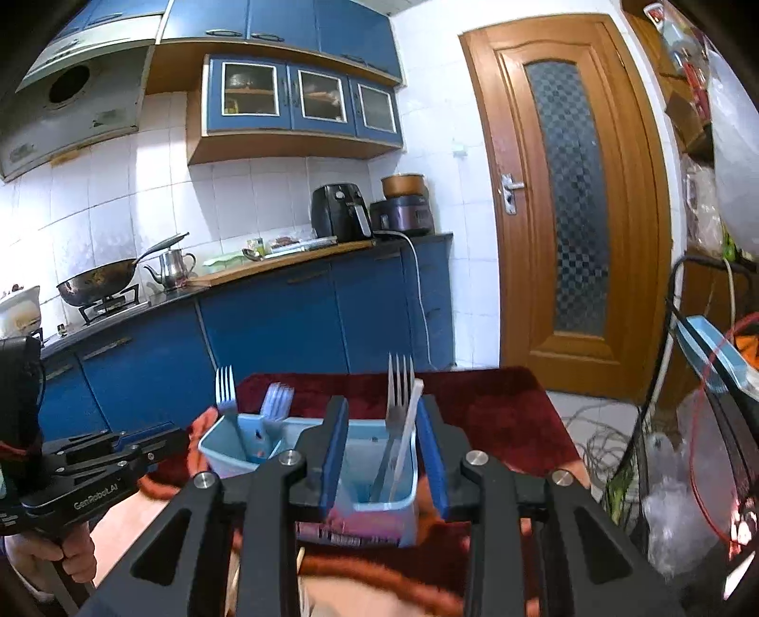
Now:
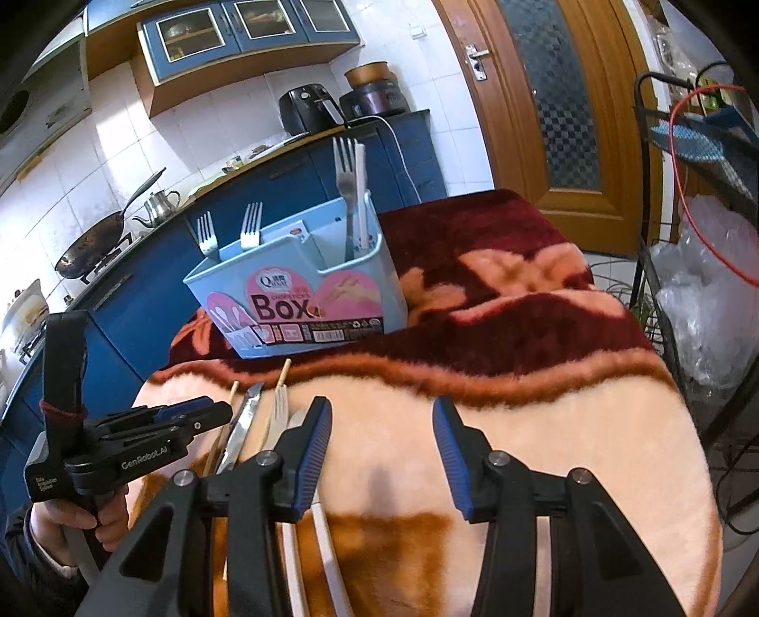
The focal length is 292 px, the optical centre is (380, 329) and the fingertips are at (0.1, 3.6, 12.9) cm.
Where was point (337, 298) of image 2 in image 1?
[365, 524]
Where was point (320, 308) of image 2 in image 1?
[345, 526]
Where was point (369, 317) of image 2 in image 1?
[389, 537]
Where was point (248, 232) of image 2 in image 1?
[273, 417]
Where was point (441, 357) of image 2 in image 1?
[449, 585]
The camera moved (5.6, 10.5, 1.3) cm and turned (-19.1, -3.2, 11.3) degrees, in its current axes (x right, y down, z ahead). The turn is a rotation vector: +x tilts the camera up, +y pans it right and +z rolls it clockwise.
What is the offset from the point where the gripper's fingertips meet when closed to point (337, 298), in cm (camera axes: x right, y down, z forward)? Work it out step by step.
Same point in image 1: (365, 524)
Lens distortion: too large to triangulate
Estimated depth: about 22.0 cm
Right of the camera = (x - centre x) * depth / focal length = (337 - 380) * 22.0 / 292 = -3.2 cm
Down from the camera = (y - centre y) * depth / focal length = (298 - 329) * 22.0 / 292 = -2.3 cm
Offset = (right, down, depth) - fingertips = (-3.2, -2.3, 22.0) - (0.1, 3.6, 12.9) = (-3.3, -5.9, 9.1) cm
Would closing now pinch that exact spot? no
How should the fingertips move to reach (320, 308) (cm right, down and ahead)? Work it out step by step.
Same point in image 1: (345, 526)
Lens distortion: too large to triangulate
Estimated depth: about 22.7 cm
Right of the camera = (x - centre x) * depth / focal length = (320 - 380) * 22.7 / 292 = -4.7 cm
Down from the camera = (y - centre y) * depth / focal length = (308 - 329) * 22.7 / 292 = -1.6 cm
Offset = (right, down, depth) - fingertips = (-4.7, -1.6, 22.7) - (0.1, 3.6, 12.9) = (-4.8, -5.2, 9.8) cm
Would closing now pinch that exact spot? no
